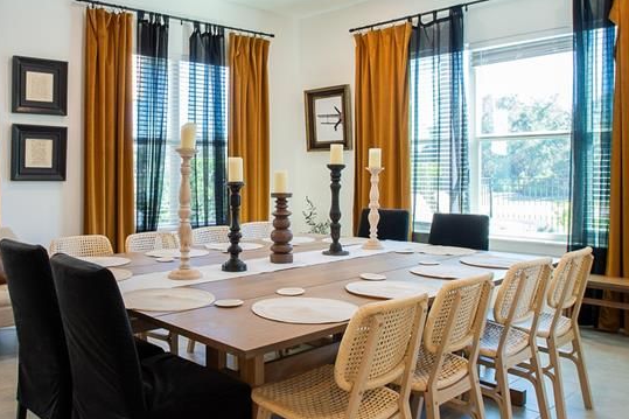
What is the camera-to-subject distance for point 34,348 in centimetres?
210

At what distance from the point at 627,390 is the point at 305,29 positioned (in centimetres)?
443

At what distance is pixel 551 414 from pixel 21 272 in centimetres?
251

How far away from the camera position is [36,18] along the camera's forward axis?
13.8 ft

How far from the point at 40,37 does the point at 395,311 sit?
12.5 feet

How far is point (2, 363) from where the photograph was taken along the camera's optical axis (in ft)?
11.0

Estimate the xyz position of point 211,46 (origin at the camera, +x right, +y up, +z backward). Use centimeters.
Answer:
(-99, 156, -541)

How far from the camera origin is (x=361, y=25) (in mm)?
5808

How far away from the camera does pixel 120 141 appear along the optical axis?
184 inches

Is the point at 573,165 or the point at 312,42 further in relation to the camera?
the point at 312,42

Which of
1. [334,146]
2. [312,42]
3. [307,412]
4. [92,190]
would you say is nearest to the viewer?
[307,412]

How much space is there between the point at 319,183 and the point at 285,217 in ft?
10.3

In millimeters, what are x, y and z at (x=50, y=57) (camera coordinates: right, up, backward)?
(-2090, 1205, -4294)

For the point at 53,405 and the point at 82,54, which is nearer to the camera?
the point at 53,405

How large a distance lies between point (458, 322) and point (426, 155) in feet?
11.1

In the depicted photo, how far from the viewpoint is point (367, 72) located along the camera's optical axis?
5641 millimetres

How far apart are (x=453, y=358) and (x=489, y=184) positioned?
3.06m

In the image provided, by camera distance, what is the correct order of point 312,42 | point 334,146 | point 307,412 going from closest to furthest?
point 307,412 < point 334,146 < point 312,42

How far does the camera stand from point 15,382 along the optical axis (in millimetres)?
3104

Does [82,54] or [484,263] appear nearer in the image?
[484,263]

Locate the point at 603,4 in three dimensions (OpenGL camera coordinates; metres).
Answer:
(2.00, 1.46, -4.44)

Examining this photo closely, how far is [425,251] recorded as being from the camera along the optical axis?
144 inches

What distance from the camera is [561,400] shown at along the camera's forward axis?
285cm
